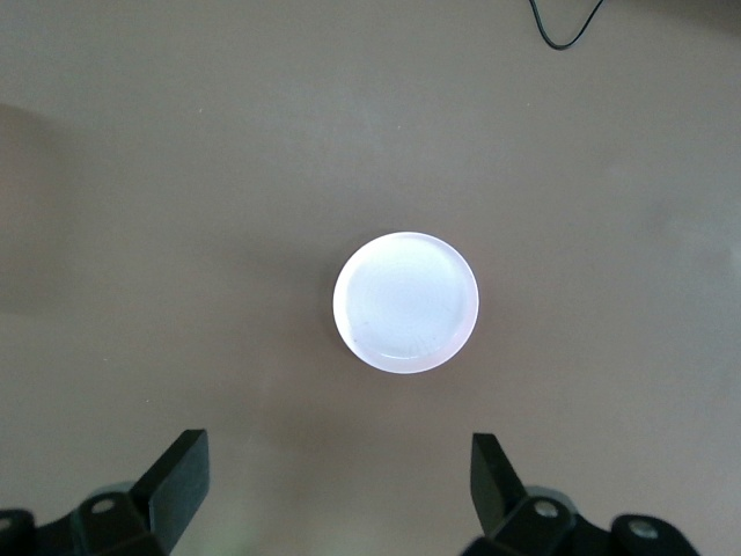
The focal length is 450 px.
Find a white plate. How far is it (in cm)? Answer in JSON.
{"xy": [405, 290], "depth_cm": 58.1}
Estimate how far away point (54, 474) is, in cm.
63.0
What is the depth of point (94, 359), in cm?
59.9
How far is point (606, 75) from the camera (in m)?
0.540
